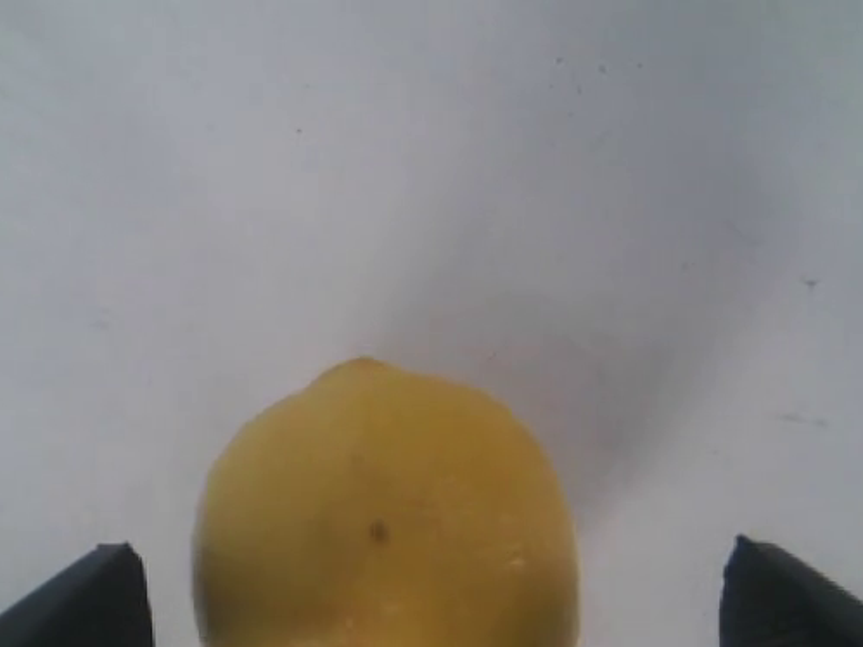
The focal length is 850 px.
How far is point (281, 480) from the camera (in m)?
0.112
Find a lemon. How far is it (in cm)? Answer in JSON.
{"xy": [388, 571], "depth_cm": 10.4}
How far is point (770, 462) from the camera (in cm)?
15.8
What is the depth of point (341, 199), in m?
0.162
